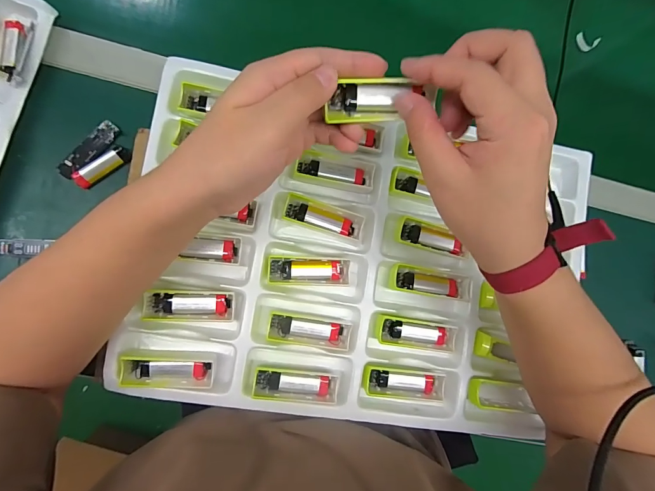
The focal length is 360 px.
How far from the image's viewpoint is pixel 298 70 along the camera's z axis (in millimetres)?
220

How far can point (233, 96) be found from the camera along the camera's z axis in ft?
0.675

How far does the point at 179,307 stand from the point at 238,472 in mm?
144

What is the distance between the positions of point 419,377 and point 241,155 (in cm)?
27.9

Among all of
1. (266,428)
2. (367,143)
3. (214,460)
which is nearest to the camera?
(214,460)

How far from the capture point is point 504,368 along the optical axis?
1.246ft

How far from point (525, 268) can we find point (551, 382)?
12.1cm

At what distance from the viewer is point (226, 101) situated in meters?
0.205

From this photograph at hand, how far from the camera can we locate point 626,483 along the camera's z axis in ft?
0.831

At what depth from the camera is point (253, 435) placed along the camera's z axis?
0.311 metres

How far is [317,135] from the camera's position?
0.879ft

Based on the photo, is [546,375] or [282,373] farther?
[282,373]

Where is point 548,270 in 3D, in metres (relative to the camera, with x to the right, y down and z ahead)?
(0.144, 0.016, 0.232)

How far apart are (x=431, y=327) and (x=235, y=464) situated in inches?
8.43

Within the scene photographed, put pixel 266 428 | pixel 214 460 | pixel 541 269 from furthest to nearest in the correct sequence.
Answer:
pixel 266 428 → pixel 214 460 → pixel 541 269

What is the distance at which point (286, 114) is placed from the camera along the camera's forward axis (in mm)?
203

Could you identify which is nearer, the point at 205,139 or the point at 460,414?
the point at 205,139

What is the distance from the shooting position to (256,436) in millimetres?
310

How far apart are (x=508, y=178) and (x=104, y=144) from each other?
1.222 feet

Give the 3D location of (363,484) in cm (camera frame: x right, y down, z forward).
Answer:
(2.8, 18.5, 27.8)

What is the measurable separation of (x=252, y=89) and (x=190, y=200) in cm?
7.6

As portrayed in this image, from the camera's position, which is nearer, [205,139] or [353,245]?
[205,139]

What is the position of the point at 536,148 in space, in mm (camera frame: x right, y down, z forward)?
(113, -52, 194)
